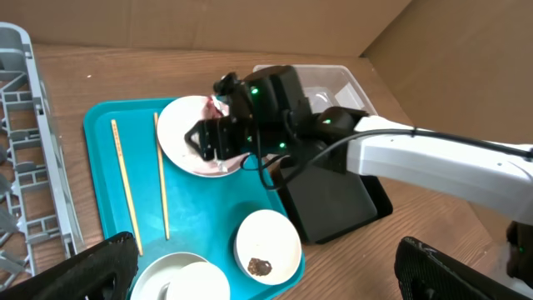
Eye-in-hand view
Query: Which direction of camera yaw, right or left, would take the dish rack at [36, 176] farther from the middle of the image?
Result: Right.
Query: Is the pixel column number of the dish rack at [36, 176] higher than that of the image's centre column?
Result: No.
